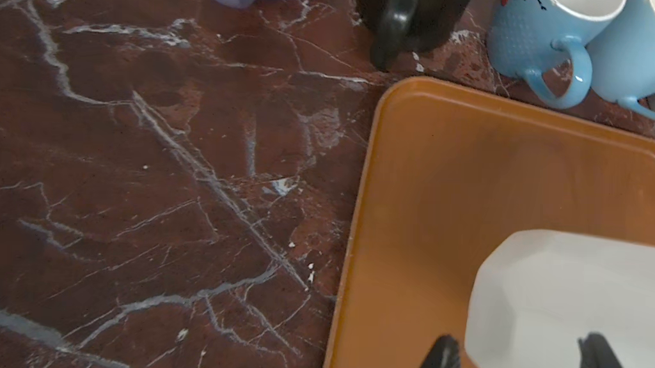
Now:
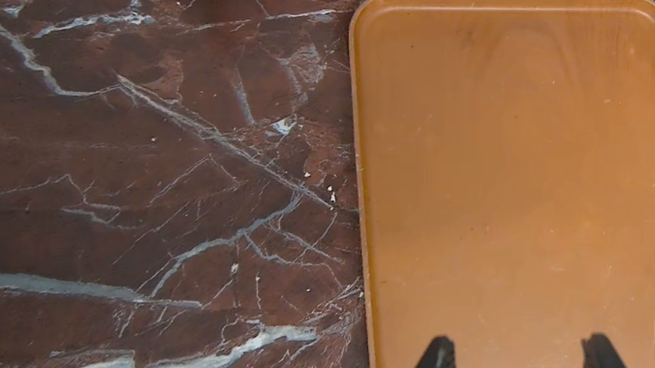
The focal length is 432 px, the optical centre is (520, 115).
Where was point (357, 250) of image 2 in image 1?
[320, 345]
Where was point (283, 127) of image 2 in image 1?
[282, 187]
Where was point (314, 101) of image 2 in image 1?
[321, 167]
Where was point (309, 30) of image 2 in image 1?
[338, 94]
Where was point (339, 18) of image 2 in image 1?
[369, 89]
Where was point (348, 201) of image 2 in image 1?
[325, 285]
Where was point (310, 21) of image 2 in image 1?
[341, 85]
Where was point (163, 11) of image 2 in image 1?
[201, 39]
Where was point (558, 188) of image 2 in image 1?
hidden
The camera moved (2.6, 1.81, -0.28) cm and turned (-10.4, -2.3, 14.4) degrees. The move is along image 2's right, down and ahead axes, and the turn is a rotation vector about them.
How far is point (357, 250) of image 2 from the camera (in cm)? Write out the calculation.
Same point in image 1: (320, 345)
Lens distortion: small, but non-square pixels can throw off triangulation
Estimated depth ≈ 25.8 cm
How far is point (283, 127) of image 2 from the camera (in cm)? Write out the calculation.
Same point in image 1: (282, 187)
Lens distortion: small
With the camera's turn undone = (282, 187) rotated by (10.4, 2.3, -14.4) degrees = (324, 160)
Disparity in x = 324 - 283 = 41 px
Pixels from centre = 324 - 520 = -196 px
Depth = (focal length × move right - pixels from centre × move ahead) / disparity = (432 × 2.6 - (-196) × (-0.28)) / 41 = (1123.2 - 54.88) / 41 = 1068.32 / 41 = 26.1 cm
